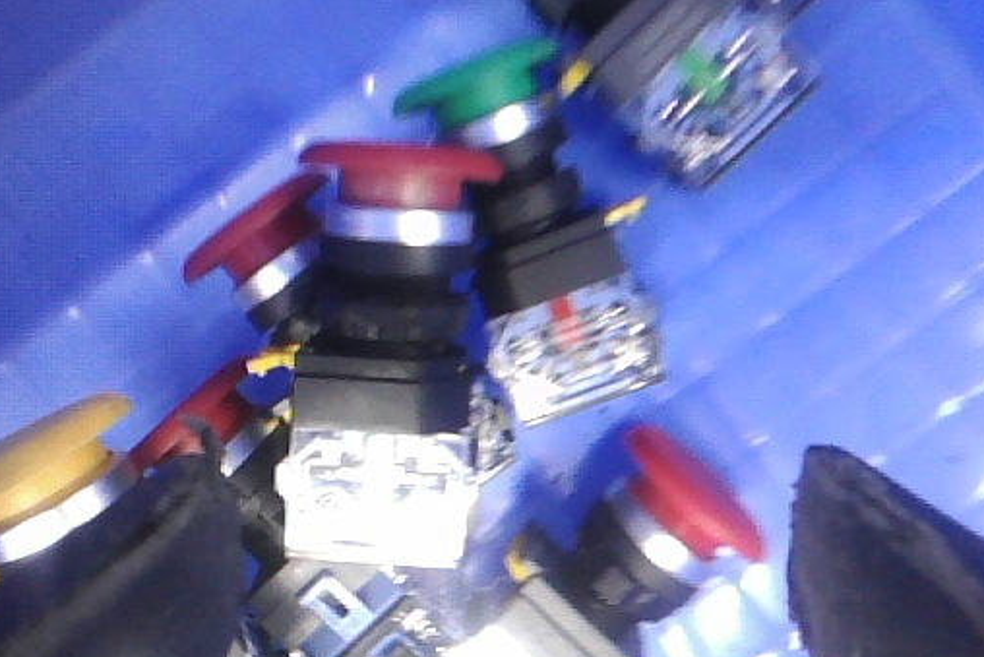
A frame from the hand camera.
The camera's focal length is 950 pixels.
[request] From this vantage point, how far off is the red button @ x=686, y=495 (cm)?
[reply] 19.4 cm.
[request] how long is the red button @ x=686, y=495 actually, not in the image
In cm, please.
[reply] 3.5 cm.
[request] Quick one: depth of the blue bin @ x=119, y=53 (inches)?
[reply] 8.8 in.
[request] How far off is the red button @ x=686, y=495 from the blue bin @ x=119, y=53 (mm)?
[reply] 162 mm.
